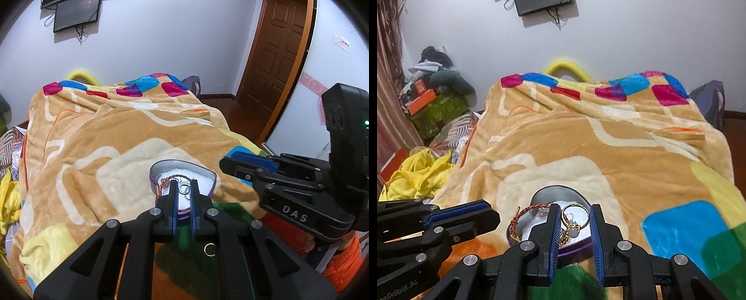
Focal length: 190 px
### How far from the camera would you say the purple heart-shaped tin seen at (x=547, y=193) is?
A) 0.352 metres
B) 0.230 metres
B)

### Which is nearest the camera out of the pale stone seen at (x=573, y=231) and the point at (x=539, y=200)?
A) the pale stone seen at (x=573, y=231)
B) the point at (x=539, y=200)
A)

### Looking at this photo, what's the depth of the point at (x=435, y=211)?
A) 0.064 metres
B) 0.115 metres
B)

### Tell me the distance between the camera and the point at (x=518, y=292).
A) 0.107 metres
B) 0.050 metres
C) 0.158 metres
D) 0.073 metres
B)

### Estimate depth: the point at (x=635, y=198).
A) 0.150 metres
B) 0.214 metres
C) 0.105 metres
B)

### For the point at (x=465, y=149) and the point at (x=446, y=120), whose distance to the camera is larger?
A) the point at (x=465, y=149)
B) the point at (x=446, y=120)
B)

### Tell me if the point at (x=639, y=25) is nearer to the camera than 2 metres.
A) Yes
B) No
A)

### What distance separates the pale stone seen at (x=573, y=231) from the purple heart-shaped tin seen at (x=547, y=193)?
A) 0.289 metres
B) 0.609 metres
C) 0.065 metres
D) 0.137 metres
C)

